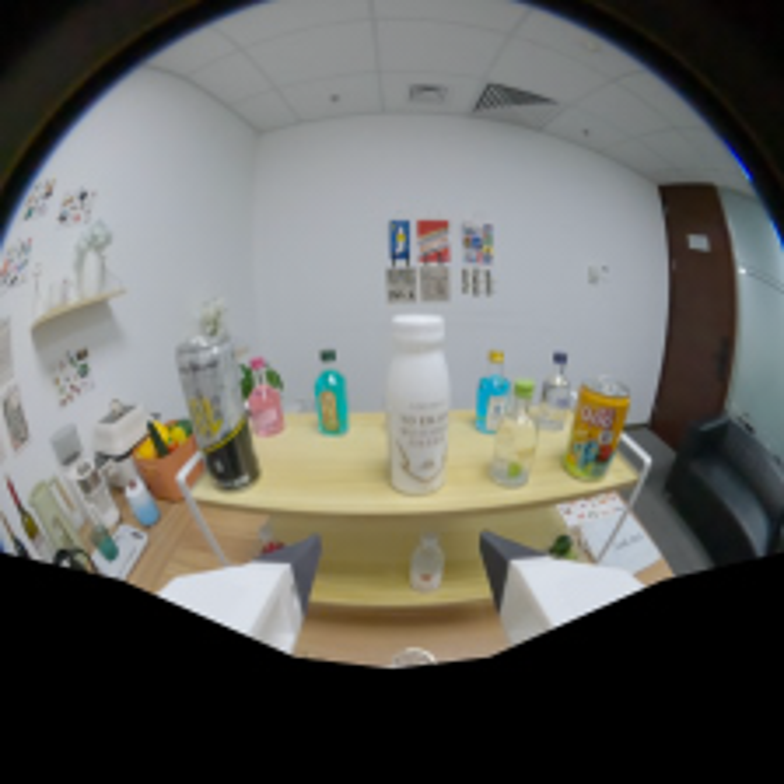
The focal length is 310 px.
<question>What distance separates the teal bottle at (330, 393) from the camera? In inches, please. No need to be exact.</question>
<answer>Around 13 inches</answer>
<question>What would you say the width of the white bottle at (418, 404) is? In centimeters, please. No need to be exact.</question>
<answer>Around 5 centimeters</answer>
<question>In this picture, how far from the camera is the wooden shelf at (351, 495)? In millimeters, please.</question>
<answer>Around 262 millimeters</answer>
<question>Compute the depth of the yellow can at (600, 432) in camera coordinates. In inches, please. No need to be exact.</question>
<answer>Around 9 inches</answer>
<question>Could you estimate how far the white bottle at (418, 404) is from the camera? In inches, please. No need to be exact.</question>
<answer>Around 9 inches</answer>
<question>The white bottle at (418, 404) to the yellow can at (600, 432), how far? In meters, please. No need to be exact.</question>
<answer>Around 0.17 meters</answer>
